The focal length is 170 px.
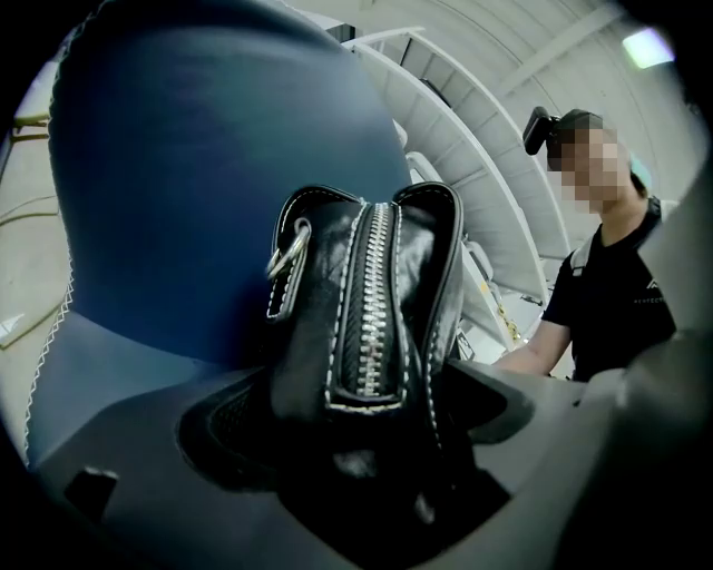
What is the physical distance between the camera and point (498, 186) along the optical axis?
2.069ft

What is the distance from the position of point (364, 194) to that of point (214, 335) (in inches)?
8.38

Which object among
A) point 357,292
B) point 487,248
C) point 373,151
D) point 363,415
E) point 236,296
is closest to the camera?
point 363,415

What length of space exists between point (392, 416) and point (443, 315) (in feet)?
0.20

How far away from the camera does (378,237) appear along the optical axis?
0.10 metres

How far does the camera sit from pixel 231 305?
125 millimetres

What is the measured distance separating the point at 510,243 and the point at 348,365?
1247mm

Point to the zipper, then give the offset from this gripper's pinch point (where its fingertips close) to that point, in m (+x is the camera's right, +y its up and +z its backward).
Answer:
[370,300], offset (-0.002, 0.045, 0.022)

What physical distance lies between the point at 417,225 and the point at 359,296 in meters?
0.06

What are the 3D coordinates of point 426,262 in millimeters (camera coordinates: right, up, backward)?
(42, 14, -101)

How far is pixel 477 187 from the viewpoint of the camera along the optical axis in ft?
2.53

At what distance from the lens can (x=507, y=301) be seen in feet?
4.01

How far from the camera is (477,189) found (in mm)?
784

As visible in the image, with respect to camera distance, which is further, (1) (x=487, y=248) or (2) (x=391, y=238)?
(1) (x=487, y=248)

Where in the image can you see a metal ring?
(287, 253)

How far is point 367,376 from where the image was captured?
0.248 feet

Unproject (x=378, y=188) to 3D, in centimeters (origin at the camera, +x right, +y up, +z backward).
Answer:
(2.3, 11.7, -19.0)

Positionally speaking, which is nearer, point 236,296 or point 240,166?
point 240,166

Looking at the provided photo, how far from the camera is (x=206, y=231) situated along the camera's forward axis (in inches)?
3.50
